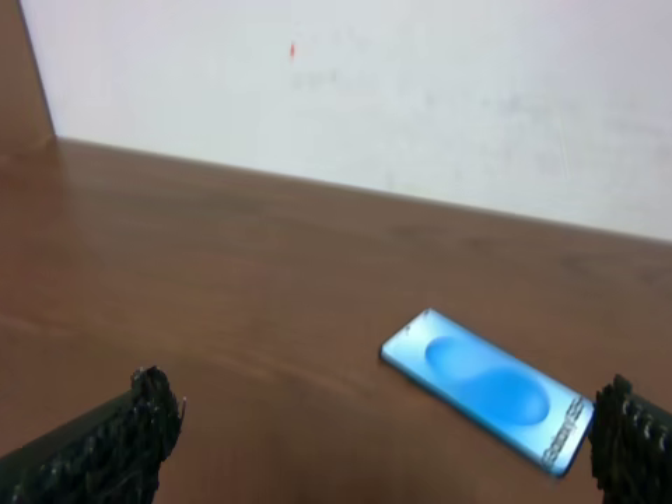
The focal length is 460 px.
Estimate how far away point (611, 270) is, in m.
0.529
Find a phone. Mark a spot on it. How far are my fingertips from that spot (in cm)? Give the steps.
Where the fingertips would meet: pixel (380, 414), depth ≈ 9.5 cm
Phone: pixel (510, 398), depth ≈ 33.9 cm
Ahead = object depth - fingertip depth = 33.9 - 9.5 = 24.4 cm
Right of the fingertips ≈ 9.4 cm
Down from the fingertips ≈ 7.5 cm
Distance = √(ahead² + right² + down²) = √(24.4² + 9.4² + 7.5²) = 27.2 cm
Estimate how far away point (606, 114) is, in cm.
54.3
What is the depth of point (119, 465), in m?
0.081
